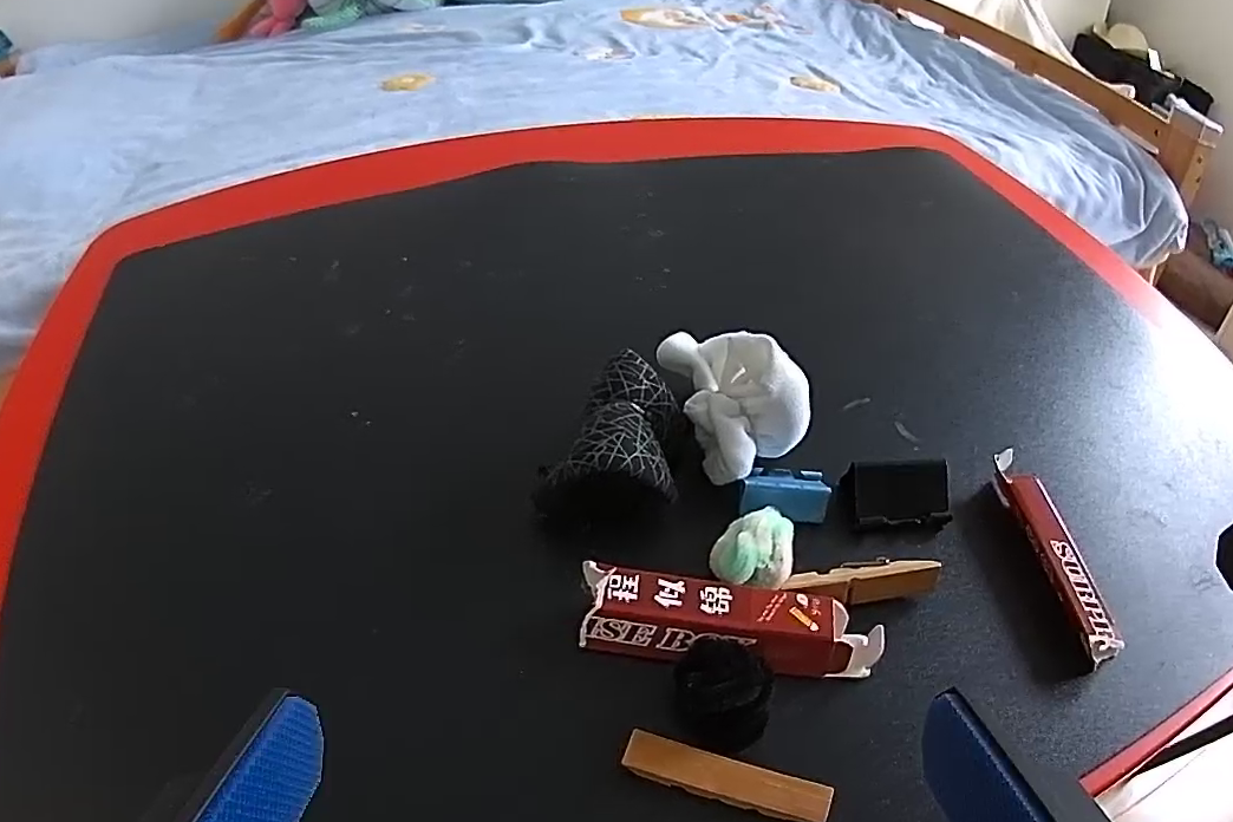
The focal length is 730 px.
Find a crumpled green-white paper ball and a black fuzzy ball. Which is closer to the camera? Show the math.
Crumpled green-white paper ball: at (752, 548), depth ≈ 22.5 cm
Black fuzzy ball: at (723, 692), depth ≈ 19.5 cm
Comparison: 19.5 < 22.5
Closer to the camera: black fuzzy ball
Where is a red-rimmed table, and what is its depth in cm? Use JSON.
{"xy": [24, 432], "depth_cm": 27.2}
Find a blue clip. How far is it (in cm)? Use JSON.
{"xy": [785, 491], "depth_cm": 25.0}
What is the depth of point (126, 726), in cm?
18.9
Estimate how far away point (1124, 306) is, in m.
0.38
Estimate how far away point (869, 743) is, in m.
0.20
